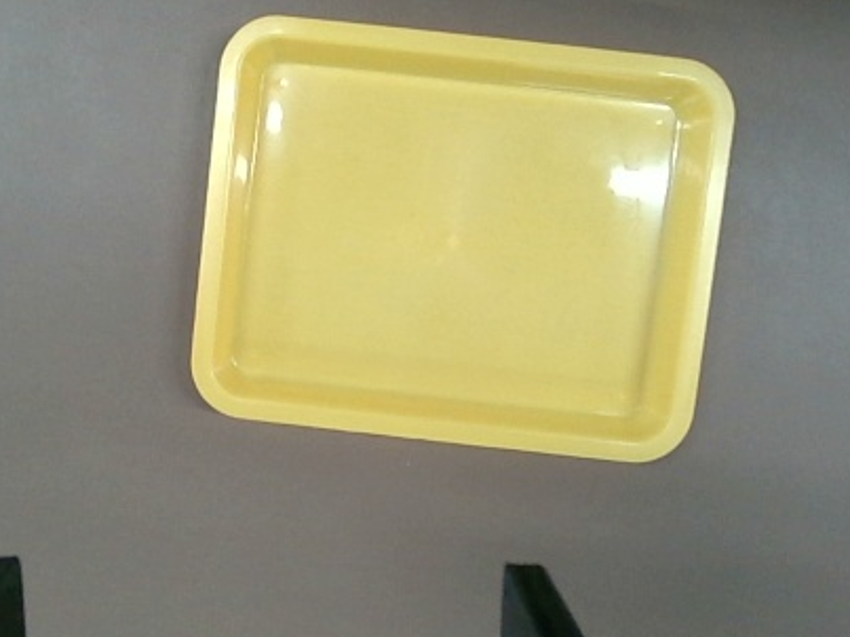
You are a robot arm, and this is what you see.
The off-center distance of the yellow tray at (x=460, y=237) from the gripper centerline is 108 mm to the right.
In the camera picture, the jaws need to travel toward the yellow tray by going up.
